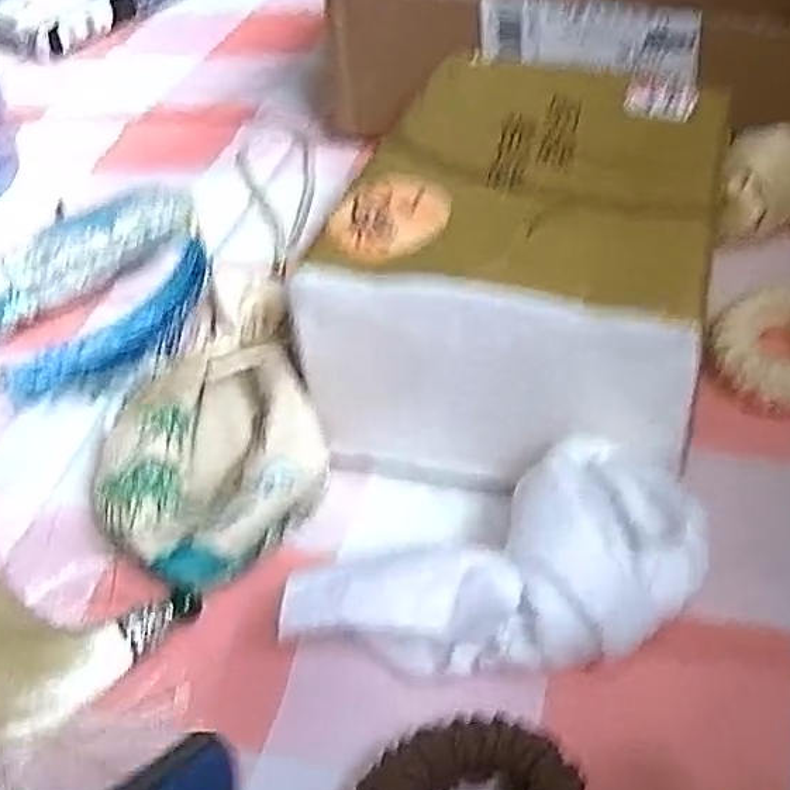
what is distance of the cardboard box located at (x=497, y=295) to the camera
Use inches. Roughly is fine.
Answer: 9 inches
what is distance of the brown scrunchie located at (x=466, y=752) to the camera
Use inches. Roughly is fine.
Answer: 8 inches
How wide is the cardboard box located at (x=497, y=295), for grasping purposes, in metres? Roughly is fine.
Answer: 0.09 metres
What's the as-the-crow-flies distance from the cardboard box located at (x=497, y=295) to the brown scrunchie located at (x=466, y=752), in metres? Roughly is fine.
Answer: 0.10 metres
